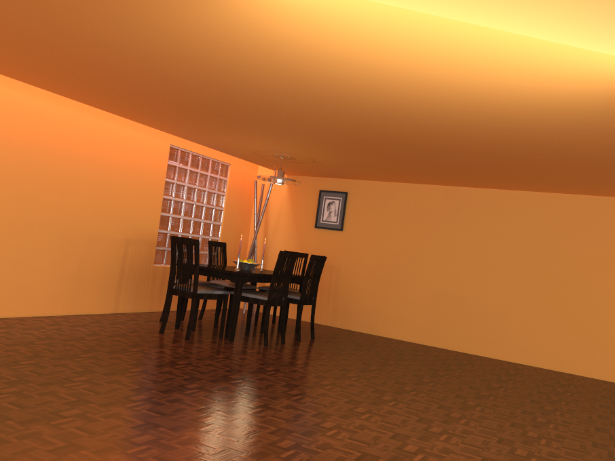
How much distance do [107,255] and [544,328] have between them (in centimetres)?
423

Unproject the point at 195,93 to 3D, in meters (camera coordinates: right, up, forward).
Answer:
(-0.70, 0.86, 3.79)

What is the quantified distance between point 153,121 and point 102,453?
3285 millimetres

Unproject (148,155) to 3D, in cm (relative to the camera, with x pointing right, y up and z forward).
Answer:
(-155, 73, 583)

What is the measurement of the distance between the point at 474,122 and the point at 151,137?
338 centimetres

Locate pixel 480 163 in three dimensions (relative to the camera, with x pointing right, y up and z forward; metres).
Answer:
(1.39, 0.54, 4.88)

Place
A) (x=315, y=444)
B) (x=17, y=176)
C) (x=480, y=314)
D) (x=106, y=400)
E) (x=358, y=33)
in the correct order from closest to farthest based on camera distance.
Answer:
(x=358, y=33) < (x=315, y=444) < (x=106, y=400) < (x=17, y=176) < (x=480, y=314)

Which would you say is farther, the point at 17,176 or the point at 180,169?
the point at 180,169

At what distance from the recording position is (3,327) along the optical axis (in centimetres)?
424

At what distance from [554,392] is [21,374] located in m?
3.75

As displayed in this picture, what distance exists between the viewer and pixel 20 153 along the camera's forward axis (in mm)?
4603

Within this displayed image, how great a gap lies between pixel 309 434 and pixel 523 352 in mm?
3878

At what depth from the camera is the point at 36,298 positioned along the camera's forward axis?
4865 millimetres

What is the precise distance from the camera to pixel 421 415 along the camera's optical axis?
335cm

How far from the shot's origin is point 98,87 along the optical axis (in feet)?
13.0

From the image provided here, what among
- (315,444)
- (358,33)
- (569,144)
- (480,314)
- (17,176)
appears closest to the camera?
(358,33)

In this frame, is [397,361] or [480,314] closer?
[397,361]

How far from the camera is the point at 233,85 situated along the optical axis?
3.46 meters

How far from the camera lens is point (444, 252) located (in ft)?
21.0

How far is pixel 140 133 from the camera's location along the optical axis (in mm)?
5717

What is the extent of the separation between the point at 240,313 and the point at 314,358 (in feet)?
8.03

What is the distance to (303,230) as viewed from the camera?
7207mm

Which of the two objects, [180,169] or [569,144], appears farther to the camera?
[180,169]
